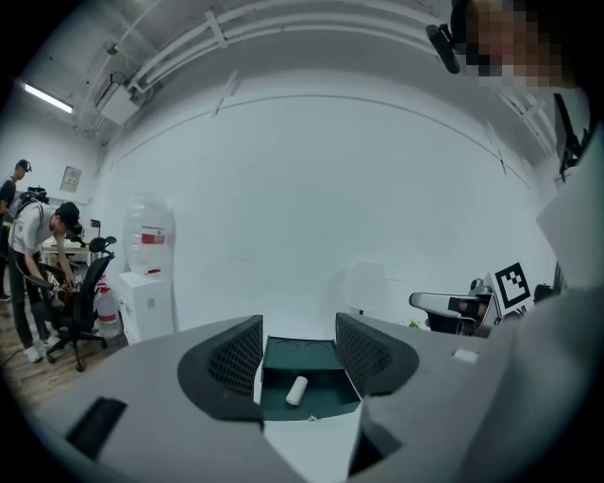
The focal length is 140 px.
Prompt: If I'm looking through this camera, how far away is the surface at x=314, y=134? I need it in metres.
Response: Around 0.685 m

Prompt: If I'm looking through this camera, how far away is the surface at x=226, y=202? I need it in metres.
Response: Around 0.724 m

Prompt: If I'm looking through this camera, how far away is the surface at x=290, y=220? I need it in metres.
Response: Around 0.674 m

